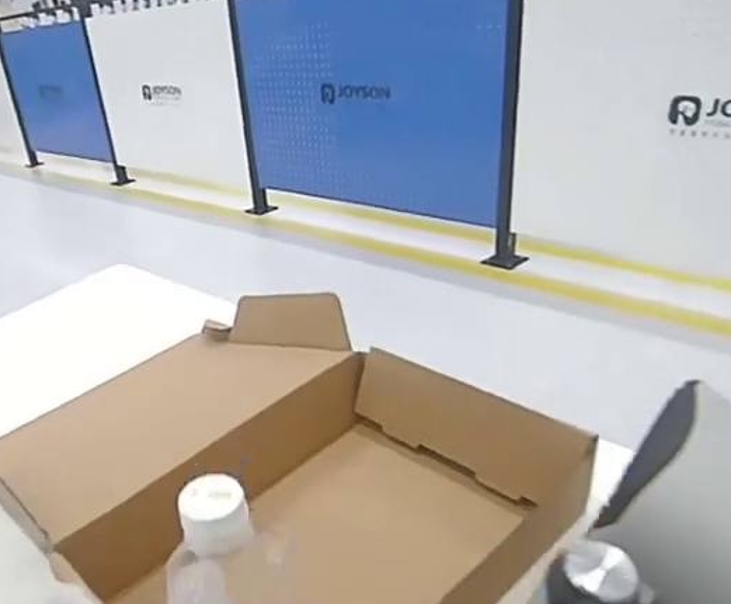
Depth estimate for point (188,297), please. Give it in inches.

~35.2 in

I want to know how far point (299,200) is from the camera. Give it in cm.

~379.1 cm

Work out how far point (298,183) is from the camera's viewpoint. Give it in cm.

~358.0 cm

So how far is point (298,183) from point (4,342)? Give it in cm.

~283.0 cm

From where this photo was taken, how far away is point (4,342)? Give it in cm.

~83.1 cm

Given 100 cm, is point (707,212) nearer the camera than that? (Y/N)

N

